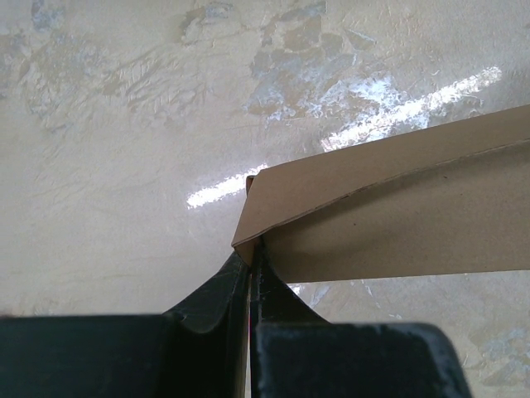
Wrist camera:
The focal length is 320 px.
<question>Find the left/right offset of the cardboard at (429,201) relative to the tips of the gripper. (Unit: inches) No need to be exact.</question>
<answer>right 3 in</answer>
